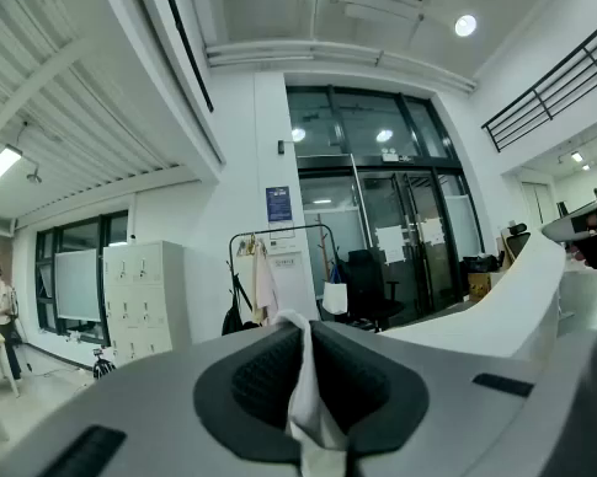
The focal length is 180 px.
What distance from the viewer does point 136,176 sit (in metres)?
2.17

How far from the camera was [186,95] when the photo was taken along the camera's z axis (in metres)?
1.19

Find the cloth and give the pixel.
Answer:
[308,401]

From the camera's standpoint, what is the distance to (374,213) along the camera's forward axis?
2777 mm

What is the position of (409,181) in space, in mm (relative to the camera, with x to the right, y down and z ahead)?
(1918, -986, 2850)

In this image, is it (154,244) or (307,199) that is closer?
(154,244)

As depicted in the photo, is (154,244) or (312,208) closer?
(154,244)

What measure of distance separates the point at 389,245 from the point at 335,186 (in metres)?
1.27

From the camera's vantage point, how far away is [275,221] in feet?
7.50

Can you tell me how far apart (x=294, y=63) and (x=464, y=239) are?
15.330 feet

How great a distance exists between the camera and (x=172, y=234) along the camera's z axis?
7.219 feet

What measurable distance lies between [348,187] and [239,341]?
306.8 centimetres

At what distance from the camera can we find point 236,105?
8.380ft

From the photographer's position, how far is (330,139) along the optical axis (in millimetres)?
3062

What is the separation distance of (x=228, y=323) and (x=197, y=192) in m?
1.72

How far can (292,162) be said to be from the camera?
2.43 m

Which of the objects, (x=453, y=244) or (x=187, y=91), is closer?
(x=187, y=91)

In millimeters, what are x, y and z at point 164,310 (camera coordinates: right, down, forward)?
(-1392, 757, 1644)
